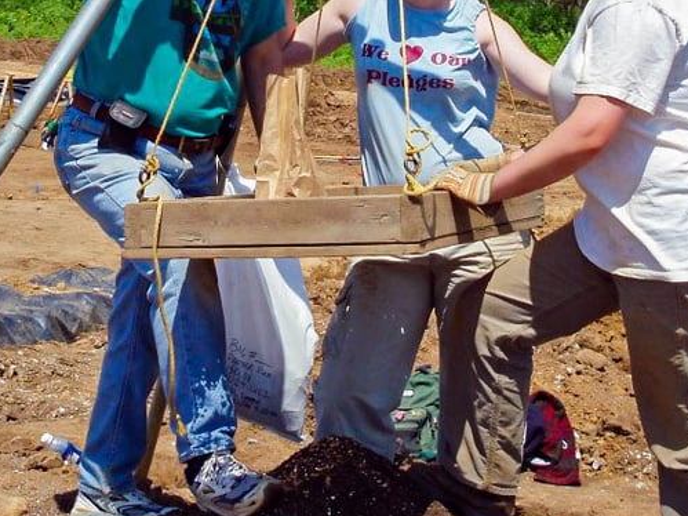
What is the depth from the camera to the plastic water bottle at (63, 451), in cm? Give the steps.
Opposite edges: (42, 434), (79, 462)
Physical span parallel to the image plane ≈ 16.0 cm
Span in pixels = √((79 - 42)² + (462 - 434)²) = 46 px
Focal length ≈ 1340 px
Distance from the camera = focal length · physical span / span in pixels = 1340 · 16.0 / 46 = 466.1 cm
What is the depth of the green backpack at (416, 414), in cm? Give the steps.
Opposite edges: (419, 367), (414, 460)
Physical span parallel to the image plane ≈ 38.0 cm
Span in pixels = √((419 - 414)² + (460 - 367)²) = 93 px
Distance from the camera = focal length · physical span / span in pixels = 1340 · 38.0 / 93 = 547.5 cm
